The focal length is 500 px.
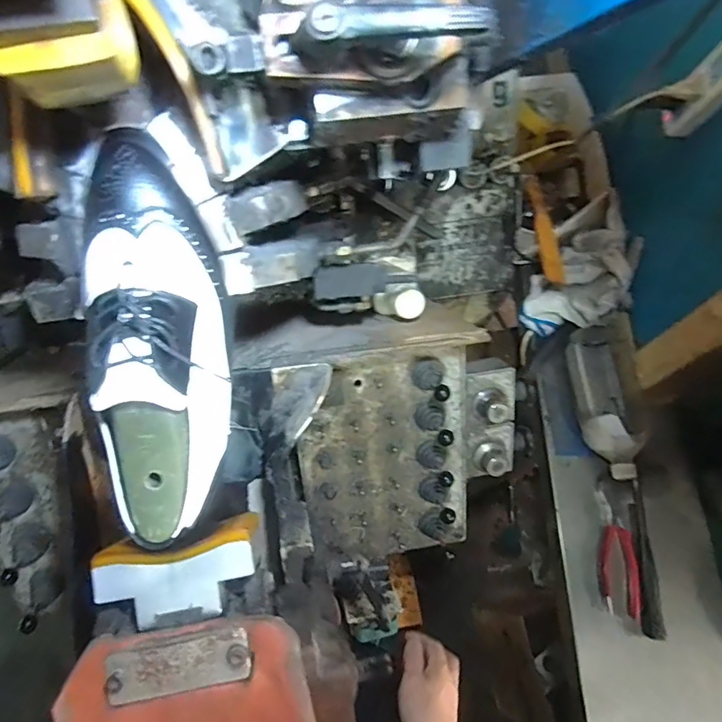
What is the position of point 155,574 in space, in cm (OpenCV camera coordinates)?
(-13.1, 13.5, 30.1)

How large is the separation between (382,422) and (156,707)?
1.491 ft

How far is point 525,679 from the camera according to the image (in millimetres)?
1086

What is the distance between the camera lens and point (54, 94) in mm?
253

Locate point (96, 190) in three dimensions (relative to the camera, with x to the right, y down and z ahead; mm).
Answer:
(-178, -114, 327)

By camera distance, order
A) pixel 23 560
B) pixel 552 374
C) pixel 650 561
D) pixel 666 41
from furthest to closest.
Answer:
pixel 666 41, pixel 552 374, pixel 650 561, pixel 23 560

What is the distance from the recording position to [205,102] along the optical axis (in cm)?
32.4

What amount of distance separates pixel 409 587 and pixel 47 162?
124.8 centimetres

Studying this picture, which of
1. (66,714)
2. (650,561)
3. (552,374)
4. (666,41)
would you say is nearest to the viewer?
(66,714)

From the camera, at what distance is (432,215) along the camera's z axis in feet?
2.81

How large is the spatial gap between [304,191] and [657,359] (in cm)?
58.6

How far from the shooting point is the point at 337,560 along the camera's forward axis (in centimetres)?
53.5

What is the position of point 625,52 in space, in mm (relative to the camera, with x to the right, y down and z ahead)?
(496, -581, 999)

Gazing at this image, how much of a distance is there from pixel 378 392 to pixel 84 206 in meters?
0.43

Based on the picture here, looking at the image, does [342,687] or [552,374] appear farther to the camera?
[552,374]

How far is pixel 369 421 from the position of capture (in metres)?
0.69

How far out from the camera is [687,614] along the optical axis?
27.86 inches

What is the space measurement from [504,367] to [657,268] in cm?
27.9

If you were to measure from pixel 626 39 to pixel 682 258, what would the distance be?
53.6 centimetres

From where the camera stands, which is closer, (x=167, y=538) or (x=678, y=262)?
(x=167, y=538)

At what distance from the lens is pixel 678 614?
706 mm

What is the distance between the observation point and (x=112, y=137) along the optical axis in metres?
0.34

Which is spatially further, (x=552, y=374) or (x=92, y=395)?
(x=552, y=374)
